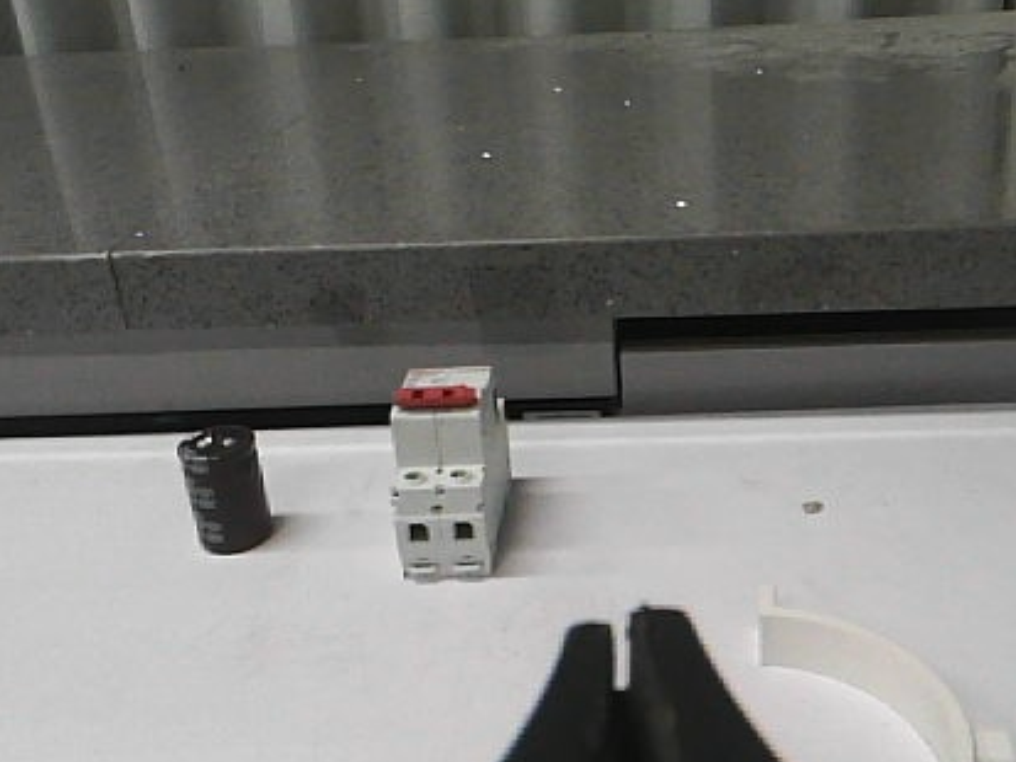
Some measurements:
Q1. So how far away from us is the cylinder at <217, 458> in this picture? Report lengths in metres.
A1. 0.484 metres

